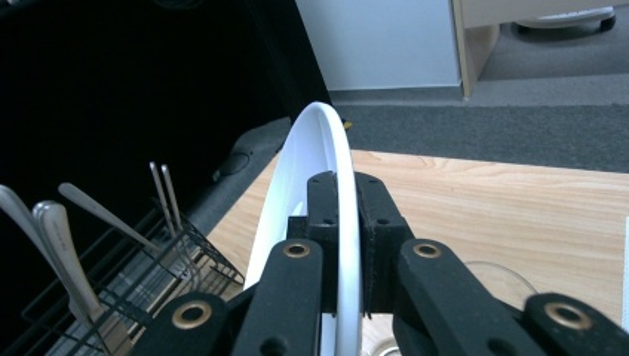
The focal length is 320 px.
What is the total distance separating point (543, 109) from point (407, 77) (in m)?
0.59

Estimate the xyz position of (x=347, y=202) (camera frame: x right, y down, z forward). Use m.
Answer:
(0.009, 0.006, 0.084)

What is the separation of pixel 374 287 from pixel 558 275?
303mm

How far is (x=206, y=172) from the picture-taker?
63.18 inches

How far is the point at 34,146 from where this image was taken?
3.423ft

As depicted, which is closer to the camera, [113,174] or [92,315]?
[92,315]

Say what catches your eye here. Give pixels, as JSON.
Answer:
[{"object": "basket", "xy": [149, 273]}]

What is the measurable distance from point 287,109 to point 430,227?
4.390ft

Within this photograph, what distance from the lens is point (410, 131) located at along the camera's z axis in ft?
4.81

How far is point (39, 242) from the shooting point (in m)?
0.31

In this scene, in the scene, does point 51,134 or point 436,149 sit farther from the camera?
point 436,149

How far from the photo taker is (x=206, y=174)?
5.273ft

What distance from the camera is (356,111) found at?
1.75 meters

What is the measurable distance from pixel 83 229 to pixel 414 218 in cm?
127.1

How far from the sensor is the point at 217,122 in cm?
158.7

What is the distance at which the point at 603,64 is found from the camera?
1292 mm

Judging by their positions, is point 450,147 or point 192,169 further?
point 192,169

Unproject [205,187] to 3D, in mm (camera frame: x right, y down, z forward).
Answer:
(-551, 51, 1645)
